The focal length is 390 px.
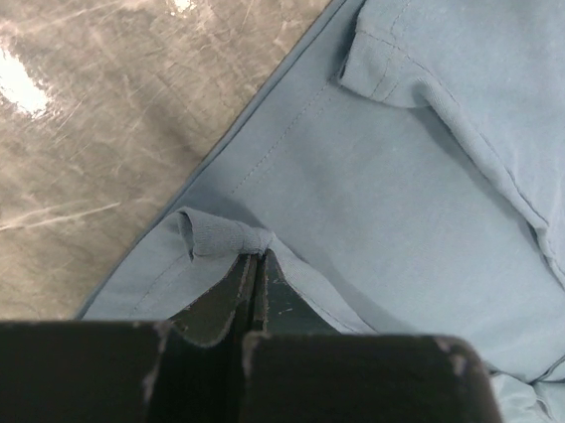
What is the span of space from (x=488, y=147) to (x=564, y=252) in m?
0.15

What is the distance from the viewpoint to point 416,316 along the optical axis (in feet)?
0.86

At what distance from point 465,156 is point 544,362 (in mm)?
269

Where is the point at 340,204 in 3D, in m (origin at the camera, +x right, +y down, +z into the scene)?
(0.029, -0.004, 0.198)

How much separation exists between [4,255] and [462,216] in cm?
23.4

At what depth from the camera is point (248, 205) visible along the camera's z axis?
0.593ft

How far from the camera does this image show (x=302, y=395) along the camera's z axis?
0.100 ft

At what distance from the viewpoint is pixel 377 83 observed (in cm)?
15.9

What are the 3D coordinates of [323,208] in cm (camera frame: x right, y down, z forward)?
(2.1, -0.2, 19.6)

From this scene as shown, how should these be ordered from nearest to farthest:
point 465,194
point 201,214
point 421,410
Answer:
1. point 421,410
2. point 201,214
3. point 465,194

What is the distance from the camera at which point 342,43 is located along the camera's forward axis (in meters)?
0.16

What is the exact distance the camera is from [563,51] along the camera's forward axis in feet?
0.64

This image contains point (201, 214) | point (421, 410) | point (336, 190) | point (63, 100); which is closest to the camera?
point (421, 410)

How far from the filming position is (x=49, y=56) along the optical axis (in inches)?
5.10

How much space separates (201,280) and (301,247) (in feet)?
0.18

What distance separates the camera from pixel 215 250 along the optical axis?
0.16 meters

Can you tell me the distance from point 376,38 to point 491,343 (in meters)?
0.27

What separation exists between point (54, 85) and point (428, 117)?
162 millimetres

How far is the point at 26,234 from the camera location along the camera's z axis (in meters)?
0.15

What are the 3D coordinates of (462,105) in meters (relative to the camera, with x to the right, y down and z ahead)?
(0.085, -0.050, 0.184)

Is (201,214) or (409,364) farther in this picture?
(201,214)

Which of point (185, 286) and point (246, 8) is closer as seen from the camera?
point (246, 8)

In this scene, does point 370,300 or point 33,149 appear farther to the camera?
point 370,300
